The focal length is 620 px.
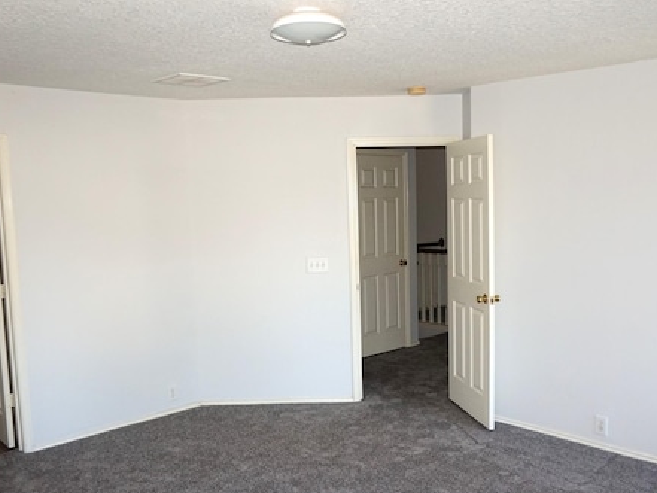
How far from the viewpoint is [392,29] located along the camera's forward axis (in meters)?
2.80

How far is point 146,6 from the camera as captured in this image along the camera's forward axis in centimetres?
245

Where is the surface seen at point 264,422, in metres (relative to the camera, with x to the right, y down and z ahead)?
(-0.47, 1.31, 4.59)

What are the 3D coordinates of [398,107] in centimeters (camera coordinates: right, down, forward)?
(55, -107, 478)

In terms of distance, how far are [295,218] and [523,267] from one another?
1786 millimetres

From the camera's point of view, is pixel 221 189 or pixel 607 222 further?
pixel 221 189

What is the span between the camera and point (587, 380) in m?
3.90

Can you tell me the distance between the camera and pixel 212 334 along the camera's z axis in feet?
16.3

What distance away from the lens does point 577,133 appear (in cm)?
383

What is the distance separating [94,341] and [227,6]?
9.48 feet

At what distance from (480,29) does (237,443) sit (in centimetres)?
302

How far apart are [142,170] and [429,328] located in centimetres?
401

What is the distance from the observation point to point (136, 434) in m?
4.48

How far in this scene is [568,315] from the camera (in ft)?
13.0

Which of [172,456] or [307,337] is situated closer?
[172,456]

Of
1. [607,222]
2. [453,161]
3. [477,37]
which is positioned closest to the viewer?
[477,37]

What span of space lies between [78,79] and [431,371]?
378 cm

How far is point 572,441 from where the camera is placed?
13.0ft

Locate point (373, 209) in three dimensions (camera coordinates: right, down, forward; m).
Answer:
(0.46, -0.38, 6.26)

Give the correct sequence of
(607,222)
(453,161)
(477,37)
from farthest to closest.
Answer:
(453,161), (607,222), (477,37)

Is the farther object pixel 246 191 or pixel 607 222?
pixel 246 191

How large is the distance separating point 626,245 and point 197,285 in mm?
3140

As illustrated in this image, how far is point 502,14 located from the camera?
2576 millimetres
